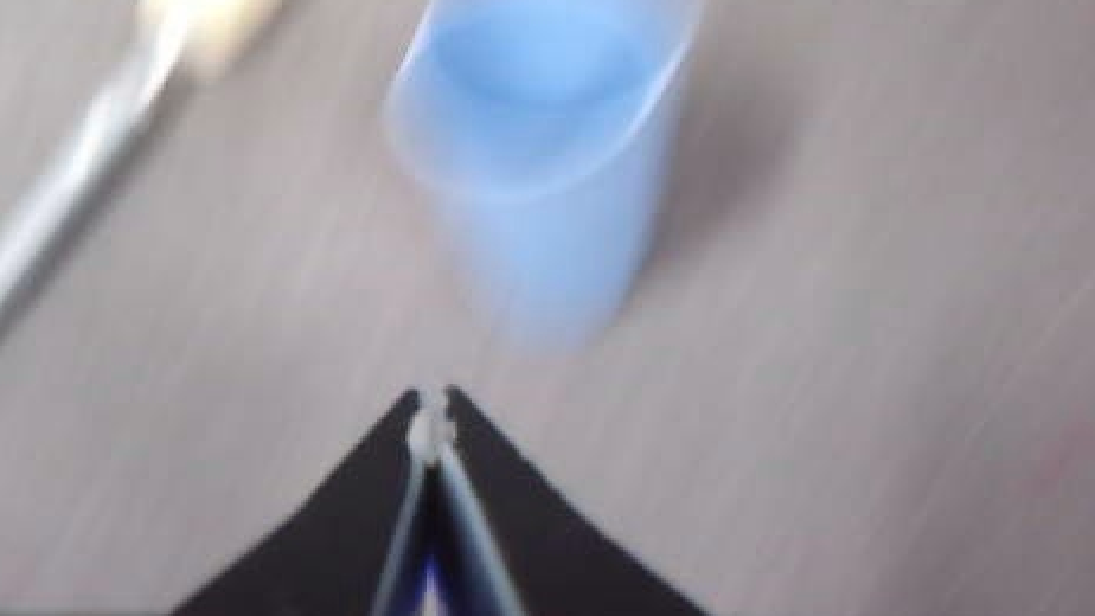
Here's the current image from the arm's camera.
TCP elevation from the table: 9 inches
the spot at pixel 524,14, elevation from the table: 4 inches
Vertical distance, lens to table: 13 inches
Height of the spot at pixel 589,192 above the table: 4 inches
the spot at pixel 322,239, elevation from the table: 0 inches
